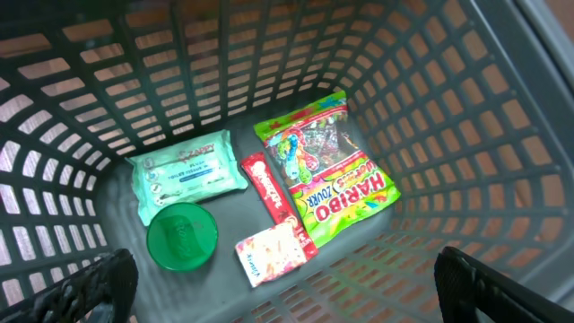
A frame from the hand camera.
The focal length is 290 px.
Q: If the camera were level and pointing due north, would the basket at (132,75) be toward the west or east?
A: west
Q: A hand reaching in from which edge of the photo is less likely to knock the basket at (132,75), left or right?
A: right
